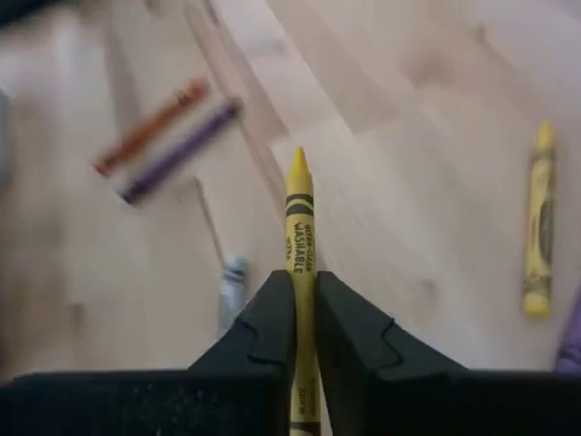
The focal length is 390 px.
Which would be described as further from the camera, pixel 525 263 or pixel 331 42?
pixel 331 42

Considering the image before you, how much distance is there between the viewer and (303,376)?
3.54 inches

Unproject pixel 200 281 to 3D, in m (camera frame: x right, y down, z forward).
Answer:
(-0.044, 0.031, 0.189)

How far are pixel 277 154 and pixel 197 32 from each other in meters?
0.144

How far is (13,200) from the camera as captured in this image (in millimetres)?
248

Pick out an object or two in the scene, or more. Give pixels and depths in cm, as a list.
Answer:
- yellow crayon (298, 260): 10.4 cm
- purple crayon (180, 150): 23.1 cm
- orange crayon (151, 126): 24.6 cm

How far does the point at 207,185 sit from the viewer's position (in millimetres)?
218

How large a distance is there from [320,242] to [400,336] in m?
0.115

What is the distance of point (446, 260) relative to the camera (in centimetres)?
16.9

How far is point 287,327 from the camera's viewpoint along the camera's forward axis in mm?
72

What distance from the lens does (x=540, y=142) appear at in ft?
0.599

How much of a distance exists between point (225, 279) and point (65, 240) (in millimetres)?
109

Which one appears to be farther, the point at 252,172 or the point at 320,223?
the point at 252,172

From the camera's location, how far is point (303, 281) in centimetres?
9.9

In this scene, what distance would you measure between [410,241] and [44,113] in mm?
280

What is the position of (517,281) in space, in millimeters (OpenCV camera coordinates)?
(90, 25, 159)

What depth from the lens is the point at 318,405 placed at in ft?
0.293

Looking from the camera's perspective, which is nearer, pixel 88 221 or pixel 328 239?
pixel 328 239
